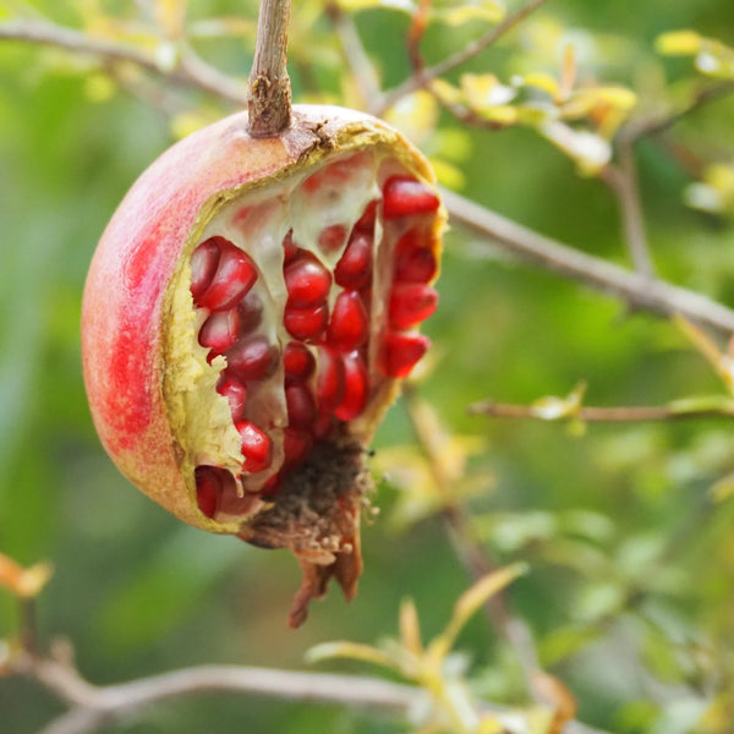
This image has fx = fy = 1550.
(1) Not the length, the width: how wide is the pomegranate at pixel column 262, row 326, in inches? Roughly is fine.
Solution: About 2 in.
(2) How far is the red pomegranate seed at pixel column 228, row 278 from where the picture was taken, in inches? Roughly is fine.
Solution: I'd say 10 in.
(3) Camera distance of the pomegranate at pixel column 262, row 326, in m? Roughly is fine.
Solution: I'd say 0.27 m.
